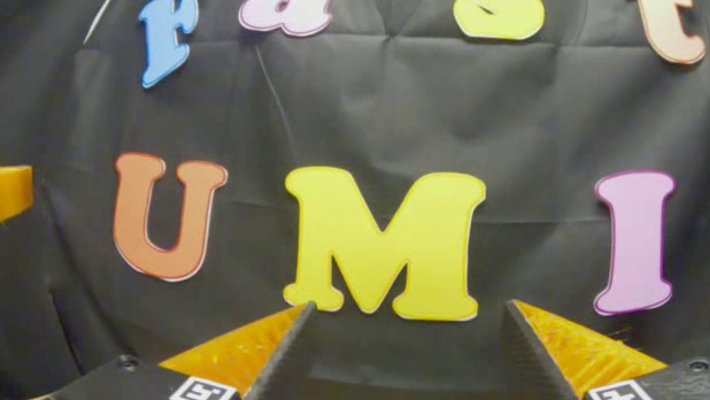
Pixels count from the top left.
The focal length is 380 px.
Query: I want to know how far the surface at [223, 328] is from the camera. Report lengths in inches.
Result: Its depth is about 26.5 in.
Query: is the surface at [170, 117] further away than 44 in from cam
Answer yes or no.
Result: no
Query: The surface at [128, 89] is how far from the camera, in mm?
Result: It's roughly 793 mm from the lens.
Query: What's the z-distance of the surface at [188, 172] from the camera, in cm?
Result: Depth: 72.5 cm.
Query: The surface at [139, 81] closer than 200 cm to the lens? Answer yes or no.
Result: yes
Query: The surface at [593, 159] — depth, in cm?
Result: The depth is 57.6 cm.
